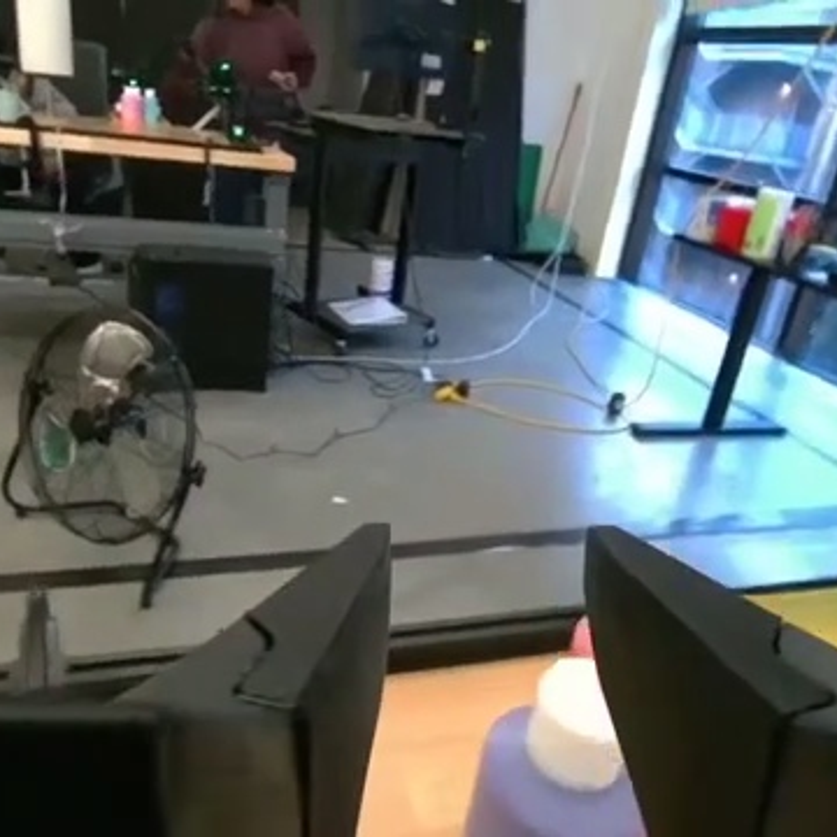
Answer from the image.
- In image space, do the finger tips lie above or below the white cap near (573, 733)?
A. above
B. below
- A
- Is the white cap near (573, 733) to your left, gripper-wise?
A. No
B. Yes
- A
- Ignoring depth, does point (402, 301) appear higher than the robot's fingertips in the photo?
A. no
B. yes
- B
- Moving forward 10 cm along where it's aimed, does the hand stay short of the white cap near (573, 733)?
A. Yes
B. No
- B
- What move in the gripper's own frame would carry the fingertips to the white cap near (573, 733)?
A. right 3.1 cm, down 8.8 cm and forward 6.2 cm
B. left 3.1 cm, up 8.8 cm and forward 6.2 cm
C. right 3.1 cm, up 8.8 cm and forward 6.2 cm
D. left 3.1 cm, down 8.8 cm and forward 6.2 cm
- A
